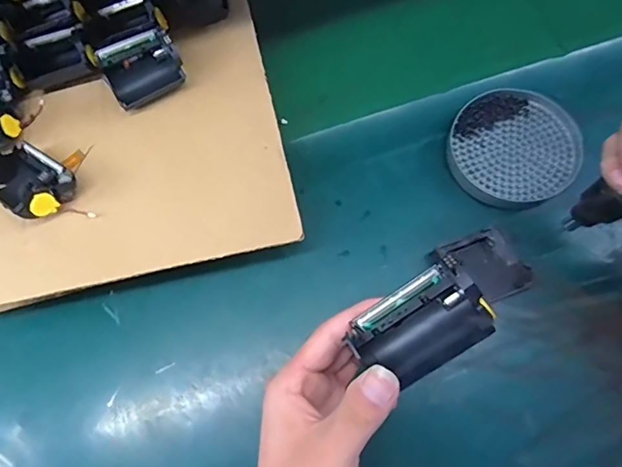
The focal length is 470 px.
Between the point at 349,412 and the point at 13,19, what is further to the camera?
the point at 13,19

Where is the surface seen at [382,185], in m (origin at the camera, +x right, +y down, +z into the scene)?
(0.067, -0.045, 0.458)

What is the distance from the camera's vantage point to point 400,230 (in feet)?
1.46

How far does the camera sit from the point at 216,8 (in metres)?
0.46

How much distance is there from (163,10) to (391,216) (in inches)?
11.87

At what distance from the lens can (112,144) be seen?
16.65 inches

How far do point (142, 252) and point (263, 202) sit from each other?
4.28 inches

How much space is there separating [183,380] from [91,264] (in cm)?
12.7

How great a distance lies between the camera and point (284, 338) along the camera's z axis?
16.62 inches

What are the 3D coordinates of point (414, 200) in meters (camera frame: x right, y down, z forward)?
(0.096, -0.031, 0.452)

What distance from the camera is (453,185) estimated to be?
1.488 feet

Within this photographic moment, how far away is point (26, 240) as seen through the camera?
387 millimetres

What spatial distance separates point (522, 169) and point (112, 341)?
0.41 metres

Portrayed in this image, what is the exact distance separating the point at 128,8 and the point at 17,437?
40.7 centimetres

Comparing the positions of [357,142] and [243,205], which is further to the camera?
[357,142]

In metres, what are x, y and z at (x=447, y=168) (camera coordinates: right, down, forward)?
(0.129, -0.061, 0.457)

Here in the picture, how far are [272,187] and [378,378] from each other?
0.725 feet

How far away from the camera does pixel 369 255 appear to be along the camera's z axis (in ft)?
1.44

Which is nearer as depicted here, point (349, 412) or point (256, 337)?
point (349, 412)

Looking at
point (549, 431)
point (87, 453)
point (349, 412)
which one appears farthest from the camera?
point (549, 431)

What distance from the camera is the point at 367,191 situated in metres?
0.46

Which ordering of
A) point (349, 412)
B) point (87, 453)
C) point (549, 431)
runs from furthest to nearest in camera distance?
1. point (549, 431)
2. point (87, 453)
3. point (349, 412)

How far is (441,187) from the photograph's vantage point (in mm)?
454
